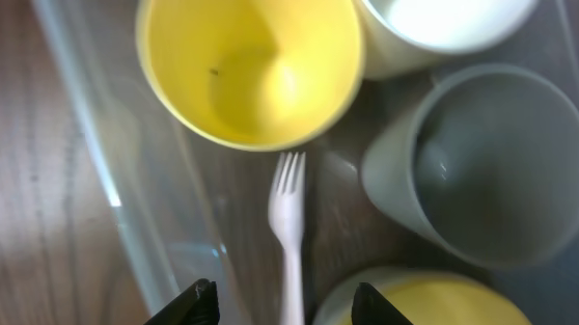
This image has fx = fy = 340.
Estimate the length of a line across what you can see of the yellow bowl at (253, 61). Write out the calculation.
True span ≈ 7.5 cm
Opposite edges: (146, 75), (361, 75)
Apparent span = 361 - 146 = 215 px
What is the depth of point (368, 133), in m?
0.212
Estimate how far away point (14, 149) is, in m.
0.195
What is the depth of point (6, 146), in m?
0.195
